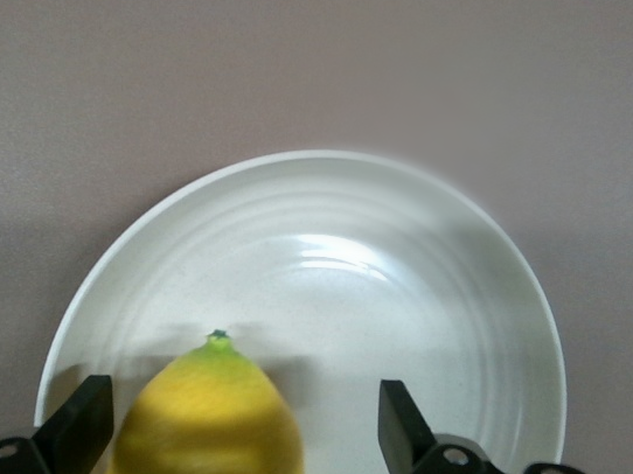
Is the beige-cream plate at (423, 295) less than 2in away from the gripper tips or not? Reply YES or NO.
NO
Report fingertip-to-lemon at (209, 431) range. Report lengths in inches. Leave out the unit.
1.5
